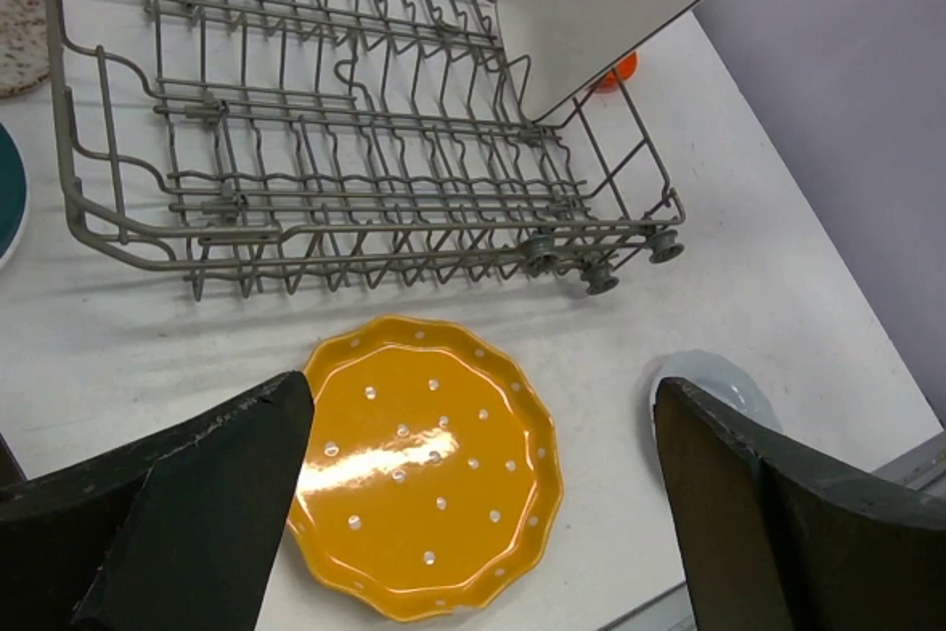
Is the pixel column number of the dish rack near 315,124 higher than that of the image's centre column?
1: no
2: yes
1
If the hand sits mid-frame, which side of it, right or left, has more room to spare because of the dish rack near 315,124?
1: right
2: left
1
